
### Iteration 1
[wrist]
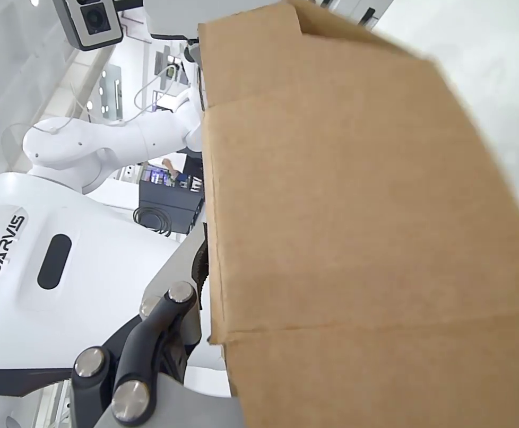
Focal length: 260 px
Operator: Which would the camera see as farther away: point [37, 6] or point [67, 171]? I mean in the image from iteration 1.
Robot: point [37, 6]
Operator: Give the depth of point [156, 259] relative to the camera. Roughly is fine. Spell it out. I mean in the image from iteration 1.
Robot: fourteen inches

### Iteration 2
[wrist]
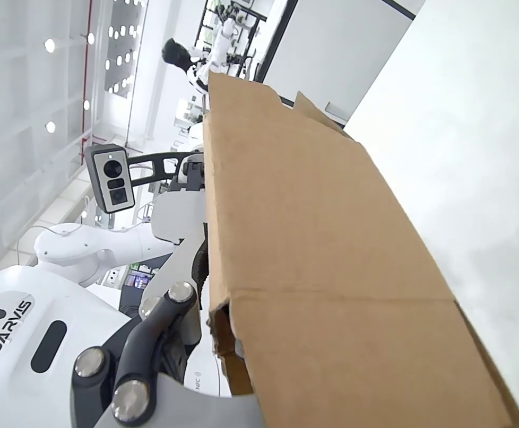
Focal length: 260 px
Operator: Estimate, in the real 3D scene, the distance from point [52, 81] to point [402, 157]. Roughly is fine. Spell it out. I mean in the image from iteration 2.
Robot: two hundred forty inches

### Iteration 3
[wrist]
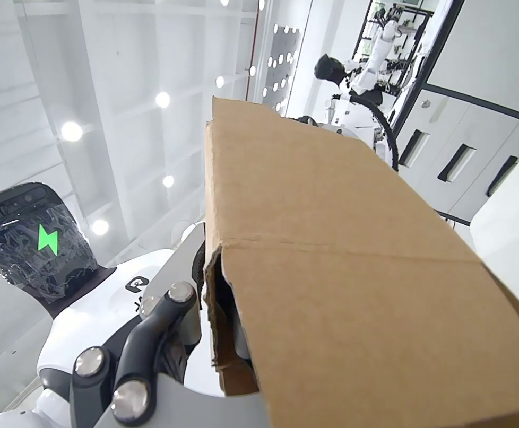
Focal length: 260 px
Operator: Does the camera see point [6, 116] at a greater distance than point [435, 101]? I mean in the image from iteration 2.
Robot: yes
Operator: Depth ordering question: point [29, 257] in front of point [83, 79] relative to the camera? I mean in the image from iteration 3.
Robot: yes

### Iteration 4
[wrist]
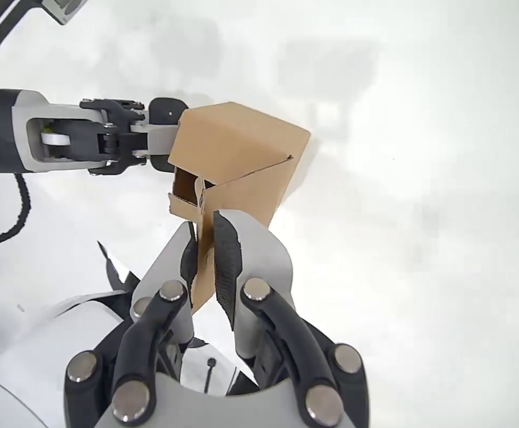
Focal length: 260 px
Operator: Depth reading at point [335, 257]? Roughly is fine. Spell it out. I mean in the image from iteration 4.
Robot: eleven inches
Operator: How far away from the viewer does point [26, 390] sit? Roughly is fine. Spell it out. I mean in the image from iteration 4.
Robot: twelve inches
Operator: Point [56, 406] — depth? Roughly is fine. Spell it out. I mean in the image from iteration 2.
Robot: ten inches
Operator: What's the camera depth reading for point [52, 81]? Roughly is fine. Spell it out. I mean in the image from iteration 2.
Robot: one hundred seventy-one inches
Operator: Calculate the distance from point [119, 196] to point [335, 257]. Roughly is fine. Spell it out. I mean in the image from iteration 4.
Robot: twelve inches
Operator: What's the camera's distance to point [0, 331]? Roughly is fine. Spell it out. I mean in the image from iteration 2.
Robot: ten inches
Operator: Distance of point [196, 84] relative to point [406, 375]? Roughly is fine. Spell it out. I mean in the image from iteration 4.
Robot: sixteen inches
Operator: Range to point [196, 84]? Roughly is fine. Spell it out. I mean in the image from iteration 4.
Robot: ten inches
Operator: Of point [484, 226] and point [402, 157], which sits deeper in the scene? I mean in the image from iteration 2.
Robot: point [402, 157]
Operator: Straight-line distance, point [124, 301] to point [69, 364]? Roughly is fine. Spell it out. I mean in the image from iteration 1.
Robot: four inches
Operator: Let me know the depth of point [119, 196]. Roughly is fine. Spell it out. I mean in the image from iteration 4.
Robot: thirteen inches
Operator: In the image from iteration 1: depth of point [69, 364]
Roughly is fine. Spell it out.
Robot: ten inches
